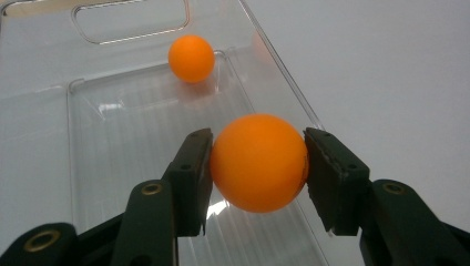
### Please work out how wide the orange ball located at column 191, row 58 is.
3.8 cm

